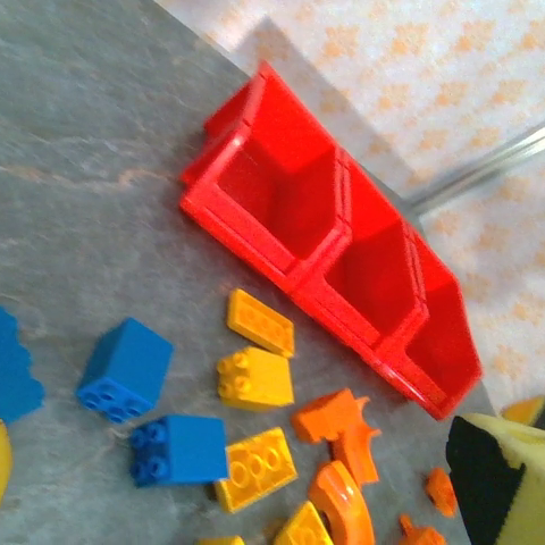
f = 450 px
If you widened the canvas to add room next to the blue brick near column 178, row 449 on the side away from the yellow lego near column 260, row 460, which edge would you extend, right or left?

left

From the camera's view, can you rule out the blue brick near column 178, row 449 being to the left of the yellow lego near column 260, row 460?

no

